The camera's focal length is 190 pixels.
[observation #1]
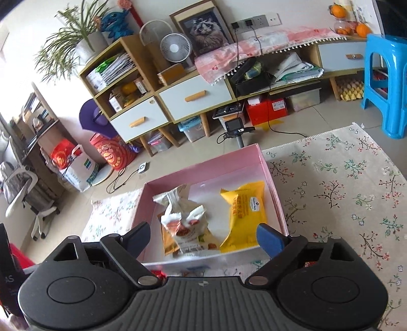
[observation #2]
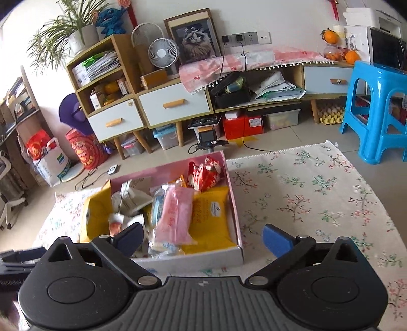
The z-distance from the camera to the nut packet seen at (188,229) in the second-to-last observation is 9.7 inches.
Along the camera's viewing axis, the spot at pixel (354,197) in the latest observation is 9.2 inches out.
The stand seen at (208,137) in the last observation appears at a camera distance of 35.8 inches.
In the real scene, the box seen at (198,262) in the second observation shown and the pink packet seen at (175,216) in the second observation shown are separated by 2.3 inches, point to point.
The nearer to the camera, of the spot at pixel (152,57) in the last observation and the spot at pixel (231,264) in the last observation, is the spot at pixel (231,264) in the last observation.
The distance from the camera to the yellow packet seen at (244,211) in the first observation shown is 9.7 inches.
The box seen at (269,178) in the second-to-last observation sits 10.5 inches from the camera.
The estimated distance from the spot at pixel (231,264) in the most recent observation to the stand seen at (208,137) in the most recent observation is 30.2 inches.
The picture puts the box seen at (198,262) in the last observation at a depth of 7.9 inches.
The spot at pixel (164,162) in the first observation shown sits 47.2 inches from the camera.
